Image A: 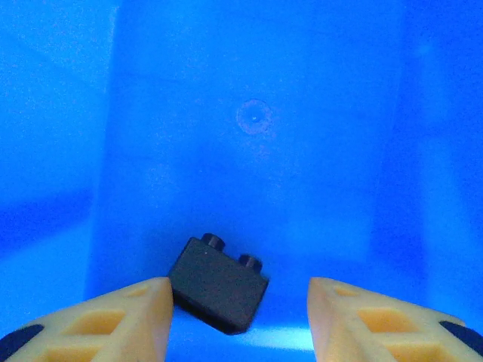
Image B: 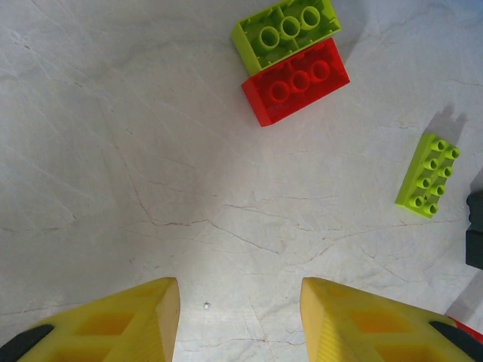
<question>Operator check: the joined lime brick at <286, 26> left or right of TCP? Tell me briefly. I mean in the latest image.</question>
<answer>From what I can see, right.</answer>
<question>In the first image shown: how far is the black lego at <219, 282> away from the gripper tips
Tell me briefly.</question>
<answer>approx 1.3 centimetres</answer>
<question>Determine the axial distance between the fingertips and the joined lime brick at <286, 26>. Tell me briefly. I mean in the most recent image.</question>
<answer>Approximately 14.4 centimetres.</answer>
